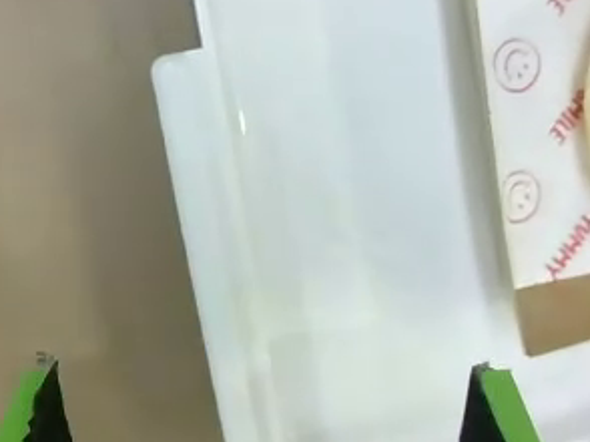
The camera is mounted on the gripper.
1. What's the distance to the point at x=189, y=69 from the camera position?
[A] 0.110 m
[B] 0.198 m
[B] 0.198 m
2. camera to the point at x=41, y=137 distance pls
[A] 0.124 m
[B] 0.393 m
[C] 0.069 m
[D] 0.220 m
[D] 0.220 m
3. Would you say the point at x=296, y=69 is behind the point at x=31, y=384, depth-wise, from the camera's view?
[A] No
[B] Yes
[B] Yes
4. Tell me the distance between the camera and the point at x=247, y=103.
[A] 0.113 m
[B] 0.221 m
[B] 0.221 m
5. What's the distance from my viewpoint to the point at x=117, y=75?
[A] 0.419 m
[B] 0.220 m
[B] 0.220 m
